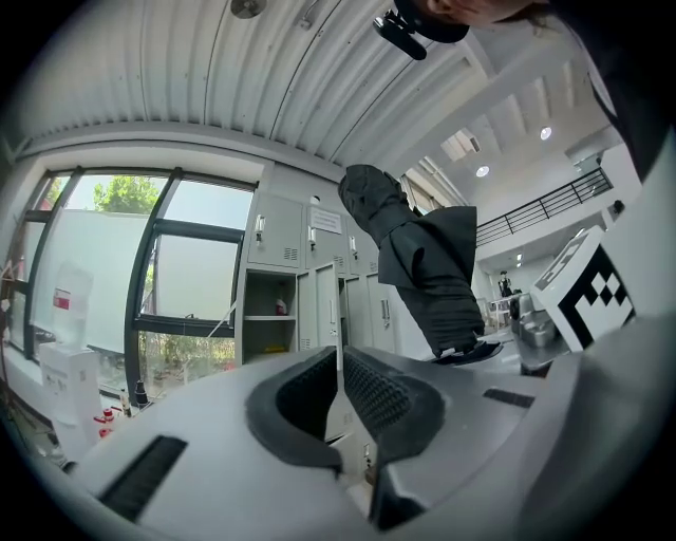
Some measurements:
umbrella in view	Y
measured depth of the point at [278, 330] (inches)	40
